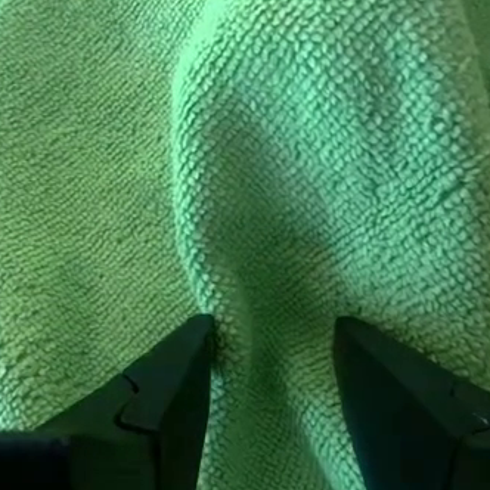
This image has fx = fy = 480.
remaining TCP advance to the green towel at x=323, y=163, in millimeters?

15 millimeters.

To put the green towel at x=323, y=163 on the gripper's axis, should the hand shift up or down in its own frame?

Up.

